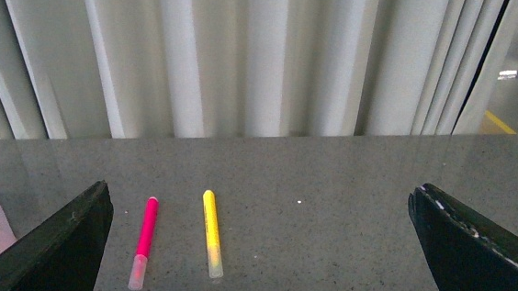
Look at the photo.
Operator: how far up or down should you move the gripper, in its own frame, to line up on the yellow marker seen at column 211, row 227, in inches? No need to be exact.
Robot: 11 down
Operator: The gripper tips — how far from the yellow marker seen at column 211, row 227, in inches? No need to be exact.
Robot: 15
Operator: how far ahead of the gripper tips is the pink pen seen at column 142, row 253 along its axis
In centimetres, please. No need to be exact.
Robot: 21
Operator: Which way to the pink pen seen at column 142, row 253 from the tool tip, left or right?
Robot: left
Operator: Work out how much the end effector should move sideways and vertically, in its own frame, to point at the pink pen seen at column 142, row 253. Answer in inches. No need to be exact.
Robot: 4 left / 11 down
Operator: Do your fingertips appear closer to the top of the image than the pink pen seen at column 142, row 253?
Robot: yes
